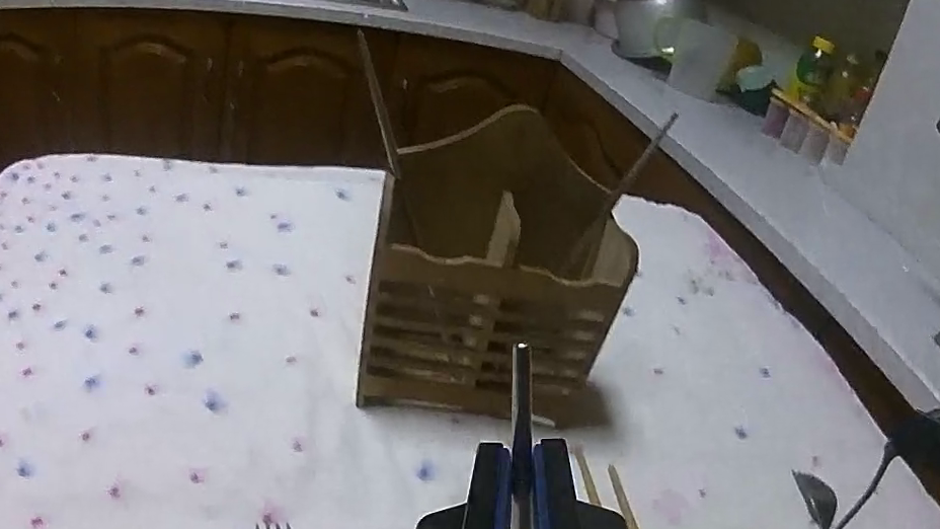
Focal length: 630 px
The wooden utensil holder at x=494, y=303: which way does the floral white cloth at x=88, y=366 have to move to get there, right or left? Answer: right
Does the wooden utensil holder at x=494, y=303 measure more than 2.7 in in width? Return a boolean. Answer: true
